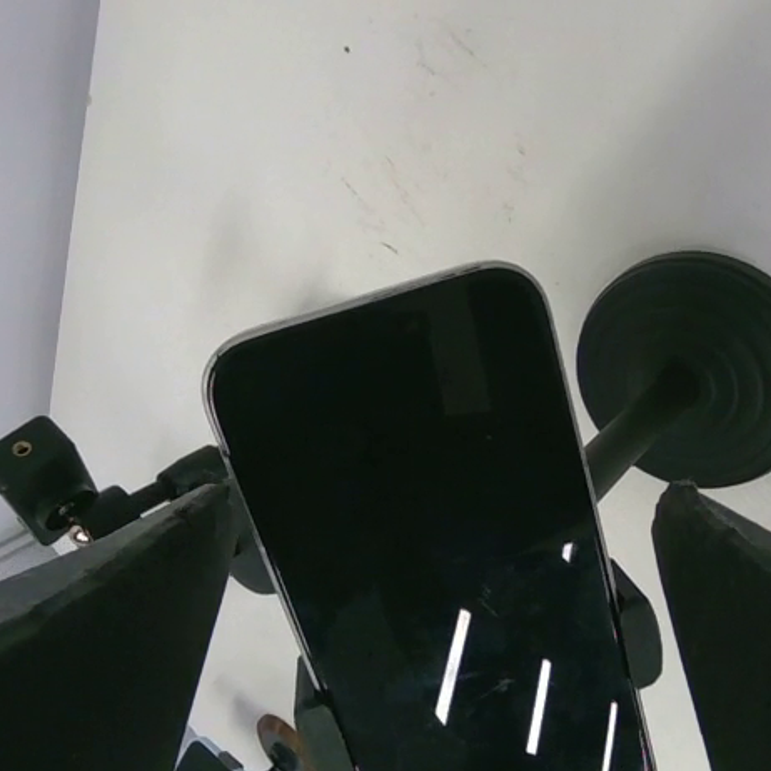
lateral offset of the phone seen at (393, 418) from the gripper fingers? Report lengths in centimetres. left: 1.1
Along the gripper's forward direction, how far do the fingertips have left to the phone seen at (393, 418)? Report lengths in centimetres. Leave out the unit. 0.8
